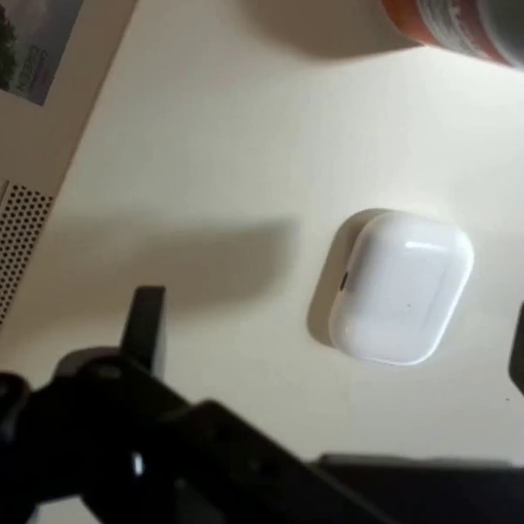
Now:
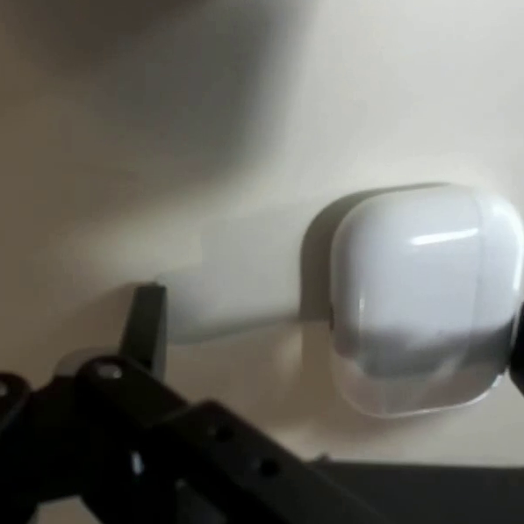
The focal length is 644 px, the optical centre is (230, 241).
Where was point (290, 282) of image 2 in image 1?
[321, 254]
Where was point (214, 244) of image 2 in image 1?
[285, 211]
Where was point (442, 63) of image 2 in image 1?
[455, 146]
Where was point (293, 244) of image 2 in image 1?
[331, 230]
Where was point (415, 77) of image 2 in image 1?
[437, 149]
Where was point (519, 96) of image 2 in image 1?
[491, 181]
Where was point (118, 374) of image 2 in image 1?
on the gripper
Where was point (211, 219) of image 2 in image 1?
[290, 194]
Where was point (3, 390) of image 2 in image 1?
on the gripper
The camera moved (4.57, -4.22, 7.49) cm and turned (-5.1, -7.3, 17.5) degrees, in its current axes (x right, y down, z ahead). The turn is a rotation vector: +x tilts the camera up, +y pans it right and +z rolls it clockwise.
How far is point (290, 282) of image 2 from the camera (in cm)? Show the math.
Match in image 1: (321, 254)
Lens distortion: small
Corrected for the turn = (321, 254) rotated by (5.1, 7.3, -17.5) degrees = (397, 155)
Parallax in y = 155 - 282 = -127 px
Pixels from centre = 155 - 241 = -86 px
Depth = (focal length * move down - pixels from centre * move ahead) / parallax = (644 * (-4.22) - (-86) * 7.49) / (-127) = (-2717.68 - (-644.14)) / (-127) = -2073.54 / (-127) = 16.3 cm
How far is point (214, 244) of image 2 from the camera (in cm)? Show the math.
Match in image 1: (285, 211)
Lens distortion: small
Corrected for the turn = (285, 211) rotated by (5.1, 7.3, -17.5) degrees = (348, 125)
Parallax in x = 348 - 214 = 134 px
Pixels from centre = 348 - 230 = 118 px
Depth = (focal length * move right - pixels from centre * move ahead) / parallax = (644 * 4.57 - 118 * 7.49) / 134 = (2943.08 - 883.82) / 134 = 2059.26 / 134 = 15.4 cm
